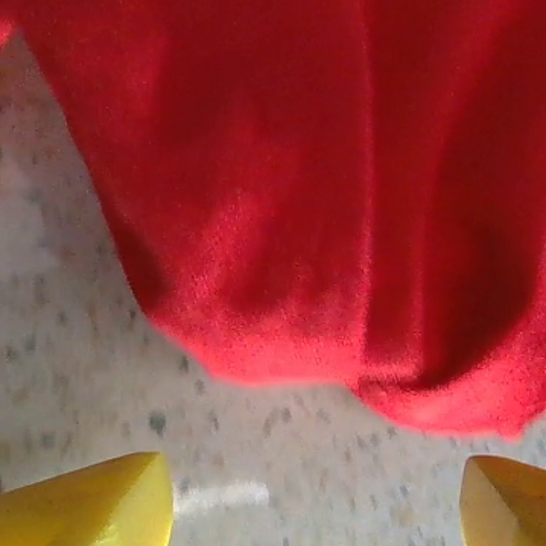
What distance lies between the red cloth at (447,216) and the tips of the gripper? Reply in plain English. The distance from the fingertips to the red cloth is 5.7 cm.
